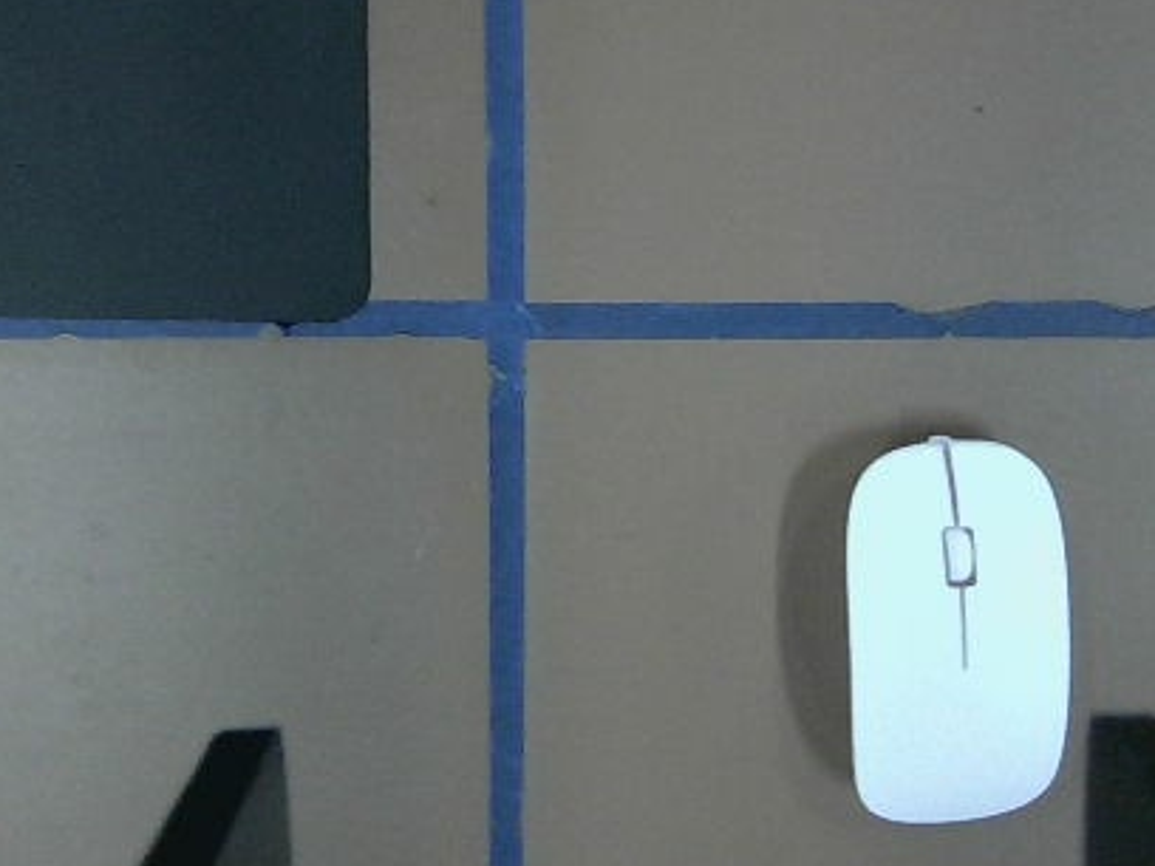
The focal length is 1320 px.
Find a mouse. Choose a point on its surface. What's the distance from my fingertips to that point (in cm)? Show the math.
Where the fingertips would meet: pixel (677, 751), depth ≈ 16.0 cm
Mouse: pixel (955, 533), depth ≈ 33.9 cm
Forward = object depth - fingertip depth = 33.9 - 16.0 = 17.9 cm
Right of the fingertips ≈ 8.5 cm
Down from the fingertips ≈ 0.8 cm
Distance = sqrt(forward^2 + right^2 + down^2) = sqrt(17.9^2 + 8.5^2 + 0.8^2) = 19.8 cm
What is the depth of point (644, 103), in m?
0.34
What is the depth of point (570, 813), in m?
0.38
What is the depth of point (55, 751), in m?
0.37
